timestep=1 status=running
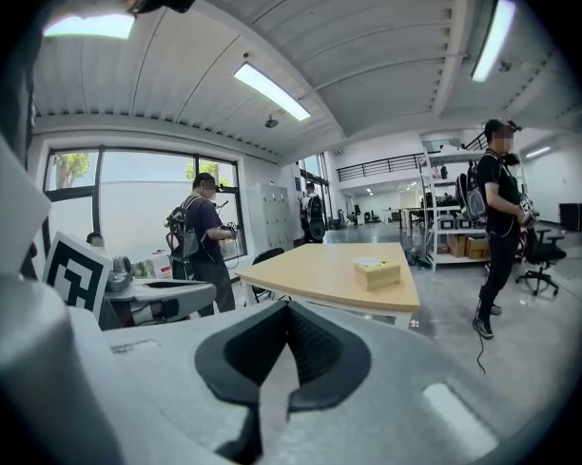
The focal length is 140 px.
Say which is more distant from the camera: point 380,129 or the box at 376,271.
Point 380,129.
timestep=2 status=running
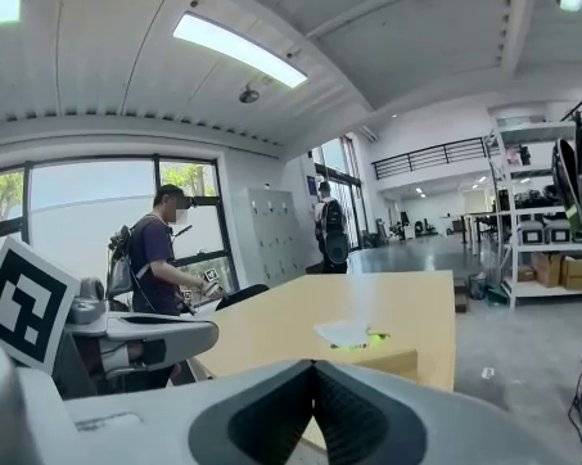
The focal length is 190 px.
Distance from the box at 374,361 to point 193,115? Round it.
Roughly 2.8 m.
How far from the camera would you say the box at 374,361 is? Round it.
Roughly 0.2 m.
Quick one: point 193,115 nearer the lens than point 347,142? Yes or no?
Yes.
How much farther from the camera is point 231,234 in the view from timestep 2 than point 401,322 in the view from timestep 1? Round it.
2.5 m.
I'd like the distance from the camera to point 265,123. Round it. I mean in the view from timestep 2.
Roughly 2.7 m.
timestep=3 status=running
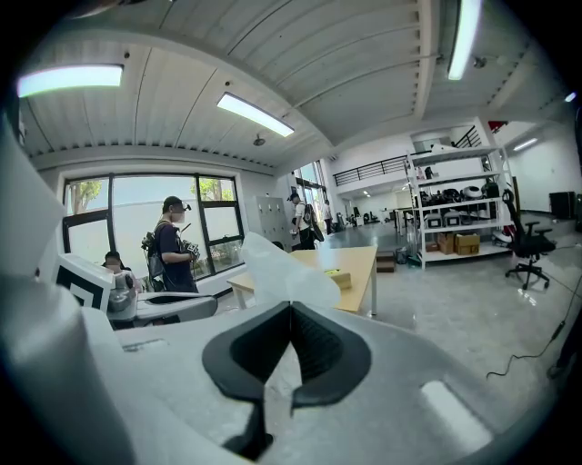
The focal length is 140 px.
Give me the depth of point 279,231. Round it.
Roughly 3.1 m.
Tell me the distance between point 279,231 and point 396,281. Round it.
Roughly 2.4 m.
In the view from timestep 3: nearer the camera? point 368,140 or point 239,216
Point 368,140.
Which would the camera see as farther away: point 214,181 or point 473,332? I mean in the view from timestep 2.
Point 214,181.
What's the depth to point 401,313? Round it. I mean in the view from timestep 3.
Roughly 1.1 m.
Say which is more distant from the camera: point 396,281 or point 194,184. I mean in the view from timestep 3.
Point 194,184.
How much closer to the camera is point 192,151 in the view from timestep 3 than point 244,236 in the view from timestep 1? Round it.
1.1 m.
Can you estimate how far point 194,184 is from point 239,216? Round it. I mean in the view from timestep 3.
Roughly 1.2 m.
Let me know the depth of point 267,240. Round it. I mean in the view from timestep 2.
Roughly 2.6 m.
